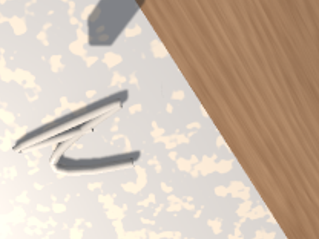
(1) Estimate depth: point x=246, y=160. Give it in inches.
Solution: 8.3in.
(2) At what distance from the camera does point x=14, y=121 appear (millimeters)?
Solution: 188mm.
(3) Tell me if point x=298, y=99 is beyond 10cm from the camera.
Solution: Yep.
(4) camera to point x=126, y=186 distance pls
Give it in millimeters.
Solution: 210mm.
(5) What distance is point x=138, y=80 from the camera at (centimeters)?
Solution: 18.6cm.
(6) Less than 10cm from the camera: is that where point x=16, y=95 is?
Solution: Nope.
